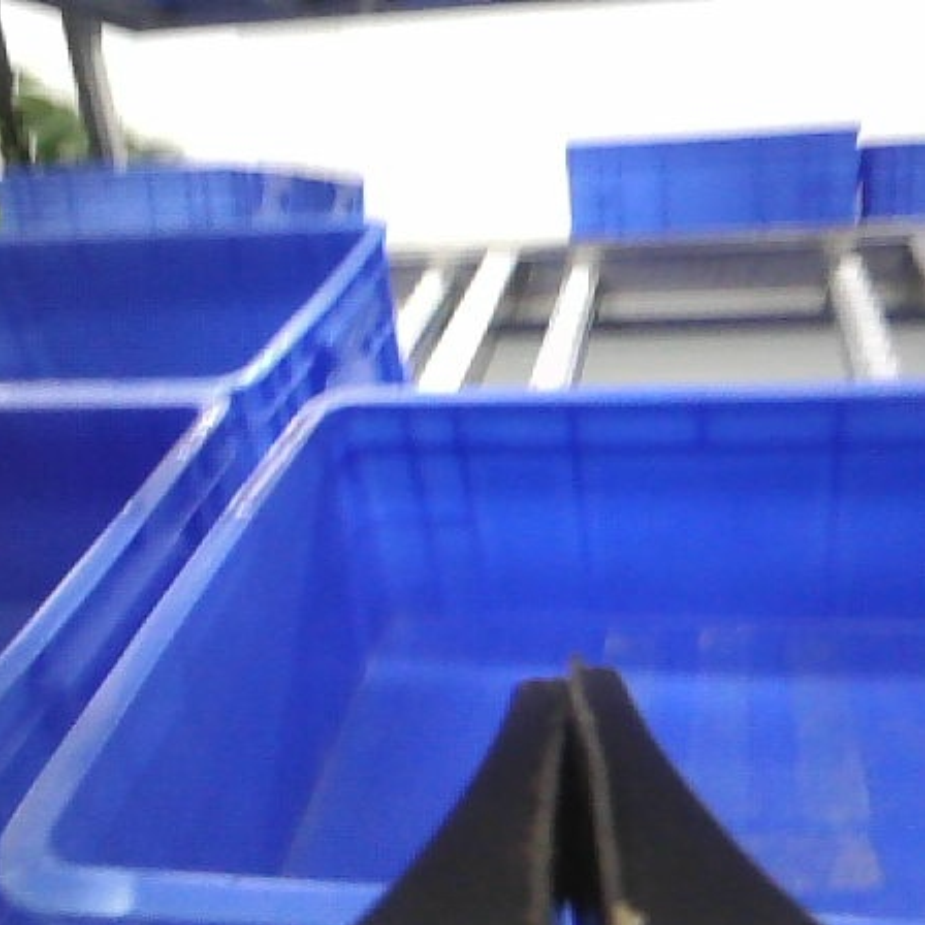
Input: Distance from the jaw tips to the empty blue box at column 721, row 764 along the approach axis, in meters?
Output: Roughly 0.346 meters ahead of the tips.
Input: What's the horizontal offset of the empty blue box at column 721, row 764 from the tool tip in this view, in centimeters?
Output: Should be 8.4 centimeters right.
